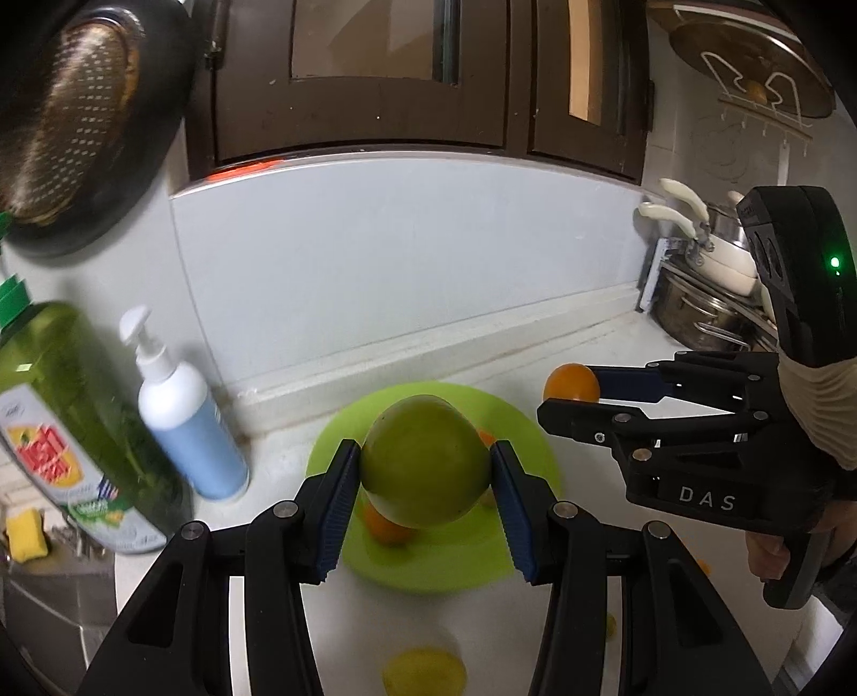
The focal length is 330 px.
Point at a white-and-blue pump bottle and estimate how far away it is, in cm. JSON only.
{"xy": [185, 423], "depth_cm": 18.1}
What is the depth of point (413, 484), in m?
0.094
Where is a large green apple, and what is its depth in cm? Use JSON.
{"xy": [426, 461], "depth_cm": 9.6}
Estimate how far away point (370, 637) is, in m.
0.168
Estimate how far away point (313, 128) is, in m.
0.247
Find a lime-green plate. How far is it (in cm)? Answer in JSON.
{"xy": [531, 445], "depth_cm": 29.4}
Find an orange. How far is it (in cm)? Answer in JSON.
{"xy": [571, 380], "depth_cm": 15.5}
